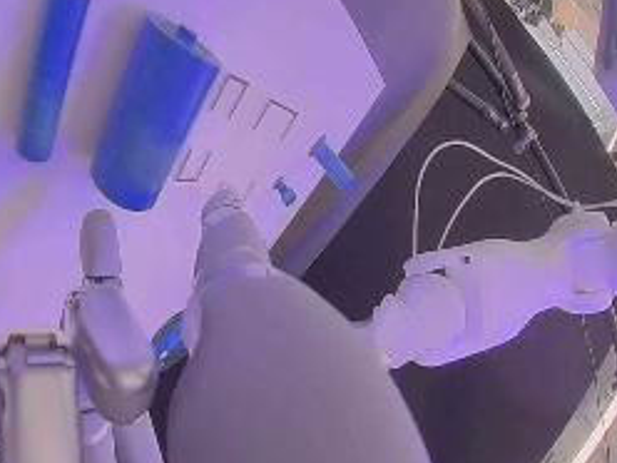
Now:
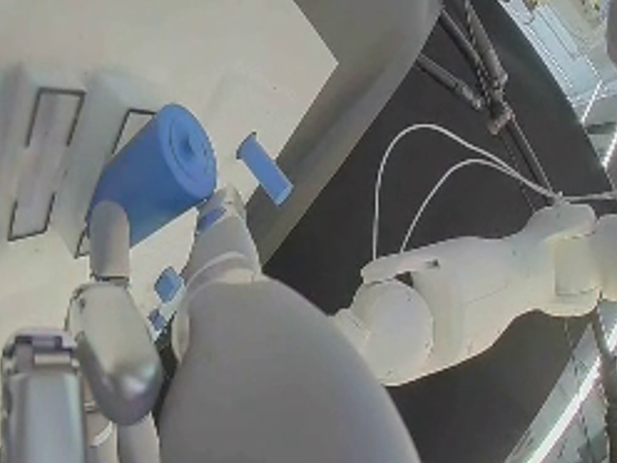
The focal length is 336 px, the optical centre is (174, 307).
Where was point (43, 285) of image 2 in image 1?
[168, 234]
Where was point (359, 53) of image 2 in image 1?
[402, 74]
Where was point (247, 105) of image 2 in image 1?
[321, 112]
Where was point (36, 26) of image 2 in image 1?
[223, 32]
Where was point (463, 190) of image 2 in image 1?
[492, 200]
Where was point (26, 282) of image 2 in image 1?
[159, 228]
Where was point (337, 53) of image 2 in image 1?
[384, 73]
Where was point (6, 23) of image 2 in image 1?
[210, 26]
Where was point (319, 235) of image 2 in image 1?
[358, 244]
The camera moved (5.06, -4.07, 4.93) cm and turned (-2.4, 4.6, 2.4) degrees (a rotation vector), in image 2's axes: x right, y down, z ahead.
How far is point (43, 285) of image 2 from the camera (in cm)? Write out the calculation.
Same point in image 1: (168, 234)
Lens distortion: too large to triangulate
Depth by eye: about 18.5 cm
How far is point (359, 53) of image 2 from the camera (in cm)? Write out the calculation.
Same point in image 1: (402, 74)
Lens distortion: too large to triangulate
Depth by eye: about 27.7 cm
